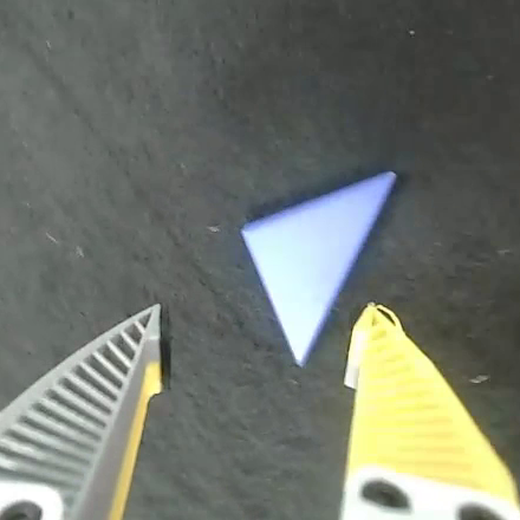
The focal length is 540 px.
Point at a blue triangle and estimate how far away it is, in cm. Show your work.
Position in the image: (319, 247)
Opposite edges: (253, 222), (349, 269)
Apparent size = sqrt((349 - 253)**2 + (269 - 222)**2) = 107 px
Physical size ~ 3.2 cm
Distance = focal length * physical size / apparent size = 540 * 3.2 / 107 = 16.1 cm
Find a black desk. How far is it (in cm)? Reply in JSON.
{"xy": [5, 140], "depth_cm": 19.6}
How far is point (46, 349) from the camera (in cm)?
20.9
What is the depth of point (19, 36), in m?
0.18
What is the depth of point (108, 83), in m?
0.18
